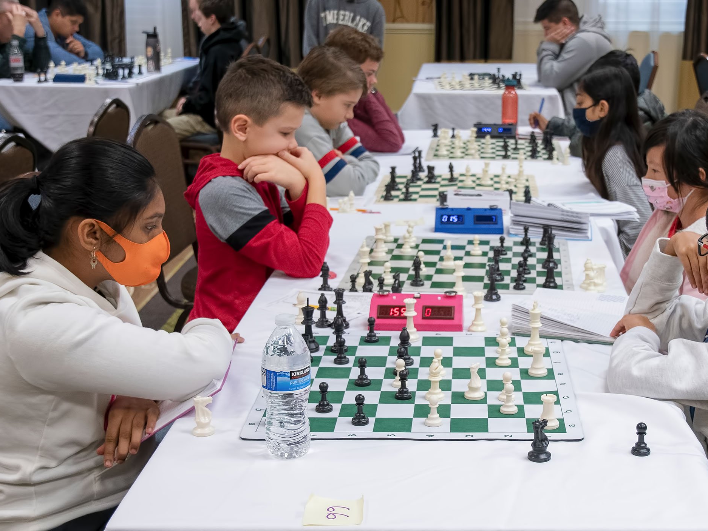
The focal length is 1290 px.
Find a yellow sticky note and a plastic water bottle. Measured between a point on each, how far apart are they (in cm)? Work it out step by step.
Yellow sticky note: at (332, 511), depth ≈ 173.1 cm
Plastic water bottle: at (287, 389), depth ≈ 185.5 cm
Offset across the image ≈ 16.8 cm
Depth offset = 185.5 - 173.1 = 12.4 cm
Straight-line distance = √(offset across the image² + depth offset²) = √(16.8² + 12.4²) = 20.9 cm
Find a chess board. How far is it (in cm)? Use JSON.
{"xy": [418, 383], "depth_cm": 207.0}
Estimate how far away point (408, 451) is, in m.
1.87
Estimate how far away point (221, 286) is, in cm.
265.5
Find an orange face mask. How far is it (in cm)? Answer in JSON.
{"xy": [136, 258], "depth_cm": 206.6}
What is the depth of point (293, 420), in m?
1.87
